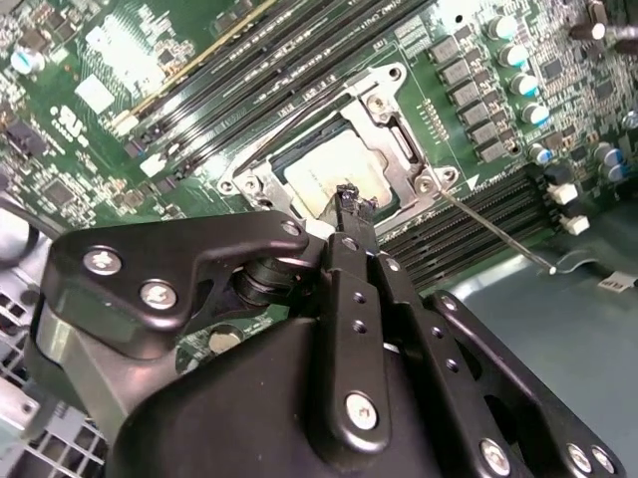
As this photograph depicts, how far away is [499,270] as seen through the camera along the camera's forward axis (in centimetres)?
21.9

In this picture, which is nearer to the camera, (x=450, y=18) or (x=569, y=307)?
(x=450, y=18)

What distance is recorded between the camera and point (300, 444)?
0.06 m

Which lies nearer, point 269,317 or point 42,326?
point 42,326

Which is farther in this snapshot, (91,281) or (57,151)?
(57,151)

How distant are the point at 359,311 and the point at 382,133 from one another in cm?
10.8

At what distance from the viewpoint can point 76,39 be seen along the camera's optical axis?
0.537ft

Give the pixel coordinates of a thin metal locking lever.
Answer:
[498,232]

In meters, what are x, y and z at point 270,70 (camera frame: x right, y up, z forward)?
(-0.020, 0.070, 0.167)

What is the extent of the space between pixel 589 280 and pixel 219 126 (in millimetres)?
187

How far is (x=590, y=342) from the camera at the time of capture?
164mm

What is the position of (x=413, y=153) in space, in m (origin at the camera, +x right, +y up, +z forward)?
(0.045, 0.039, 0.186)

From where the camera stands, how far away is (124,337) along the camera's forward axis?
0.07m

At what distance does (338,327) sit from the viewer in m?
0.08

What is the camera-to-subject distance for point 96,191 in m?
0.20

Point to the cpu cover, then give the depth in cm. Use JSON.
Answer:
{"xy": [401, 149], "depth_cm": 18.1}

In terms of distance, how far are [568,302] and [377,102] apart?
129mm

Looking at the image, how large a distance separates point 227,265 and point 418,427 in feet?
0.18

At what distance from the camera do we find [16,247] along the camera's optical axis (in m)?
0.23
